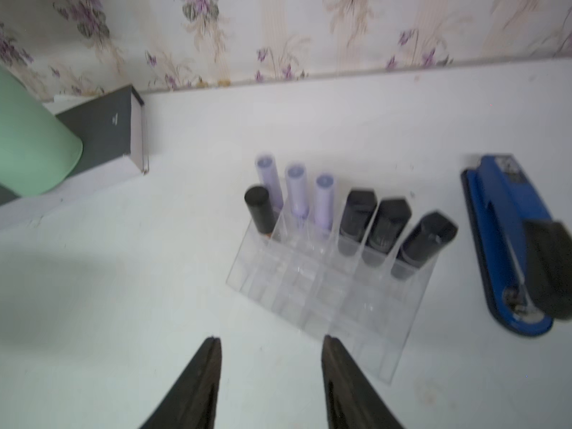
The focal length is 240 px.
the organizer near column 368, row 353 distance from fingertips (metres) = 0.156
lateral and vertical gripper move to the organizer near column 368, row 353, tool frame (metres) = 0.086 to the right, 0.107 down
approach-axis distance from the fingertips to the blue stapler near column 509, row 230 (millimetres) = 113
